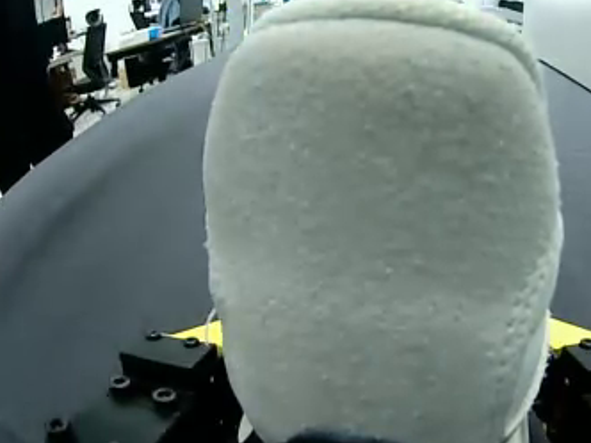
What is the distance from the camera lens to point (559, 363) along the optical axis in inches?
2.67

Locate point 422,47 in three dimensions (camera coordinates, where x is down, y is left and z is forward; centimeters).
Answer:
(-2.4, -1.6, 4.4)

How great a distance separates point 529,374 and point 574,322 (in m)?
0.097

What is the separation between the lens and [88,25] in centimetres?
288.9

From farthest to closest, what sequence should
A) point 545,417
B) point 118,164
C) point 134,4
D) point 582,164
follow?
point 134,4 > point 118,164 > point 582,164 > point 545,417

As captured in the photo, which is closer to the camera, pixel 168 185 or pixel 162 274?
pixel 162 274

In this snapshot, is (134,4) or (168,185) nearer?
(168,185)

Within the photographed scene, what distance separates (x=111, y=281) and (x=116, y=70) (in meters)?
4.967

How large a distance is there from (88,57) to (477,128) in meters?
4.013

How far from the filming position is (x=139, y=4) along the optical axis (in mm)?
3674

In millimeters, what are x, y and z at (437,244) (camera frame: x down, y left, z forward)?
(4, -20, 50)

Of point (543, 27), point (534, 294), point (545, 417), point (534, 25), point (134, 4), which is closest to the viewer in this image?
point (534, 294)

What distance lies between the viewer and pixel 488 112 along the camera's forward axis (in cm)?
4.4

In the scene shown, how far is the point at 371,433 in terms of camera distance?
0.188 feet

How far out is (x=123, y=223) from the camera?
0.793 feet

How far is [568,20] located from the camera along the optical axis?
376 millimetres

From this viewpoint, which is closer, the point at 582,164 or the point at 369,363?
the point at 369,363

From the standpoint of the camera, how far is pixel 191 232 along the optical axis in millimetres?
223

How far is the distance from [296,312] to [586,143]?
1.040 ft

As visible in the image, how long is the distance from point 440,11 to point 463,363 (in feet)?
0.177

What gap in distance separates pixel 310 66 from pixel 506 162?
0.031 metres

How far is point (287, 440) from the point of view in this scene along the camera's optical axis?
2.53 inches

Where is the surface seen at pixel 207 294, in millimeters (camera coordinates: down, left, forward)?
(35, 44, 177)
